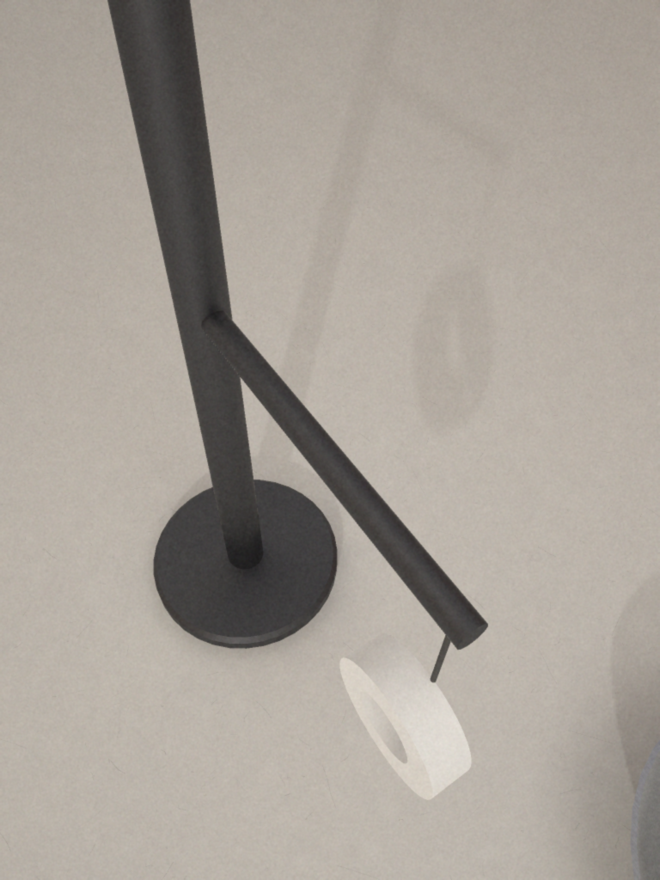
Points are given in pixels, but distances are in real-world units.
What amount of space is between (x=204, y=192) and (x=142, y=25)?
5.9 cm

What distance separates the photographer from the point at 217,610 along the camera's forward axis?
0.463 metres

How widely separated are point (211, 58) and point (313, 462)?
2.820 ft

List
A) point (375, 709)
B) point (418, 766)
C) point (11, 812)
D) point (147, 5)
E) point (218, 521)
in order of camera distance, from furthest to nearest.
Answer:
point (218, 521) > point (11, 812) > point (375, 709) > point (418, 766) > point (147, 5)

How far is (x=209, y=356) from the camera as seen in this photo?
0.319 metres

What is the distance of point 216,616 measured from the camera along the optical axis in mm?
460

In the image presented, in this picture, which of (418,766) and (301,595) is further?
(301,595)

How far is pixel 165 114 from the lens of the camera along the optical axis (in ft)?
0.756

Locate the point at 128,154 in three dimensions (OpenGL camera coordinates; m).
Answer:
(-0.224, 0.317, -0.802)

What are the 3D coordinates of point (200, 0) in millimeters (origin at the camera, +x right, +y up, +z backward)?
(-187, 635, -1044)

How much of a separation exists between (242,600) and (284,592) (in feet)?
0.090

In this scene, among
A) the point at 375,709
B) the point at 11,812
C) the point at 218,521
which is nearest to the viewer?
the point at 375,709

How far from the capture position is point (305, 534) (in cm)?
49.7

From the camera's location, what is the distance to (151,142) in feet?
0.784

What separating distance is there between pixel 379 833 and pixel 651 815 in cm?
14.5

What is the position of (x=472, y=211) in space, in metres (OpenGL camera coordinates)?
(0.147, 0.235, -0.744)

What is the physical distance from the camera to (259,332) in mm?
635

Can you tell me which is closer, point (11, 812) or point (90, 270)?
point (11, 812)

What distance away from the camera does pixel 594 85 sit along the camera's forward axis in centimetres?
90.5

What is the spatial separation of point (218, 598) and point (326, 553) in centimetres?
7.7

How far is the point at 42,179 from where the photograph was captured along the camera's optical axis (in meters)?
0.772

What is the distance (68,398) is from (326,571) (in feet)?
0.870
